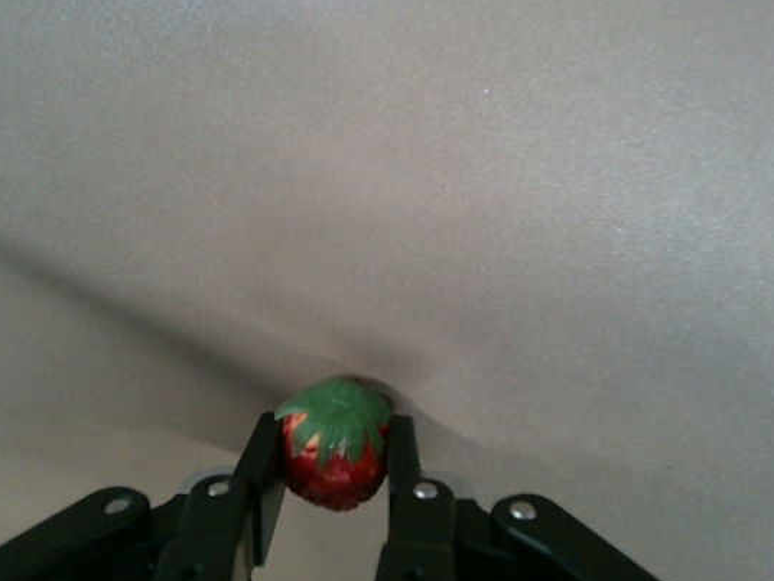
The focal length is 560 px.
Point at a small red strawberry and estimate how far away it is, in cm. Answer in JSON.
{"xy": [334, 442], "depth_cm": 14.0}
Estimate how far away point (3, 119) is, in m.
0.14
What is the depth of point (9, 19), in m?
0.14
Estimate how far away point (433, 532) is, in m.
0.10
